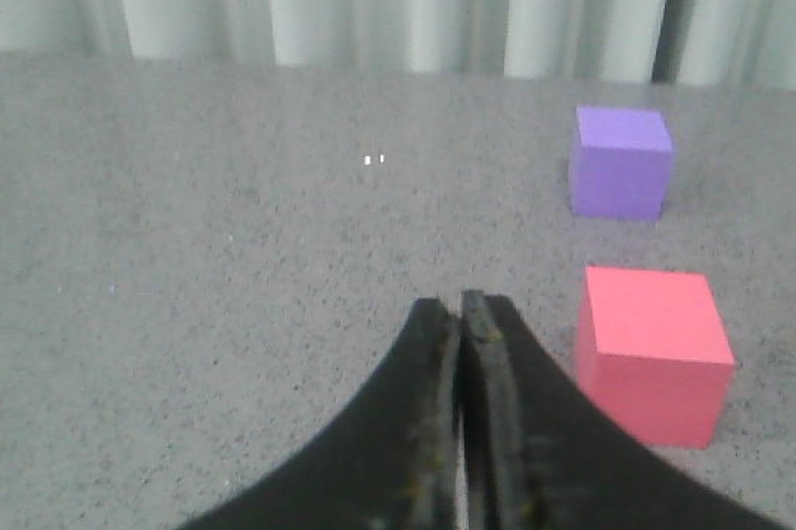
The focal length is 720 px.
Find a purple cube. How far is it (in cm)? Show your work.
Position in the image: (622, 147)
Endpoints: (617, 216), (624, 109)
Size in the image = √((624 − 617)² + (216 − 109)²) = 107 px
Real size ≈ 7.8 cm
Distance from the camera = focal length × real size / size in the image = 720 × 7.8 / 107 = 52.5 cm
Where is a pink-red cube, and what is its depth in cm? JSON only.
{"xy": [655, 361], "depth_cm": 32.0}
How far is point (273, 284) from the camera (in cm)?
44.3
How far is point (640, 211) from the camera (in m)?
0.511
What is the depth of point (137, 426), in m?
0.353
